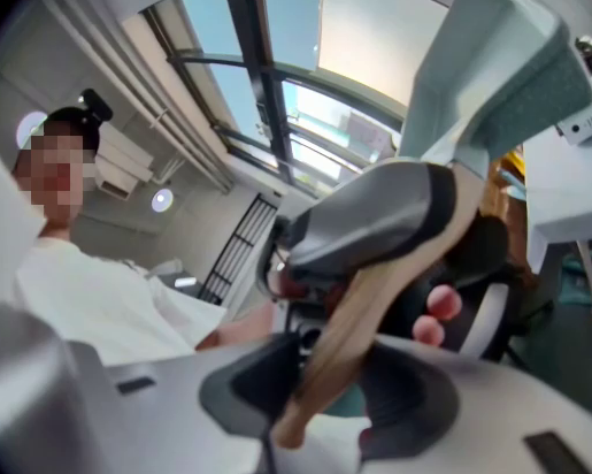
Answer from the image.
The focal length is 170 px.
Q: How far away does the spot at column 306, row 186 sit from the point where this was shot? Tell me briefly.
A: About 3.57 m.
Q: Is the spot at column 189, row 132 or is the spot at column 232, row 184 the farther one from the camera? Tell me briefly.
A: Farther: the spot at column 232, row 184
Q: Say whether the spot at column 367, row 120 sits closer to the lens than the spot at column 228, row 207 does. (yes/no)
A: Yes.
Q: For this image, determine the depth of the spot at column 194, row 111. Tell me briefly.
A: Approximately 2.69 m.
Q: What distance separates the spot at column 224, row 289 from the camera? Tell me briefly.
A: 4.76 m, roughly.
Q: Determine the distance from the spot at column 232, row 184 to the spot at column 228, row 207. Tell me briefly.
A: Roughly 0.71 m in a straight line.
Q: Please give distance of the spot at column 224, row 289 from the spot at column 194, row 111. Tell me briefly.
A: Just about 4.27 m.
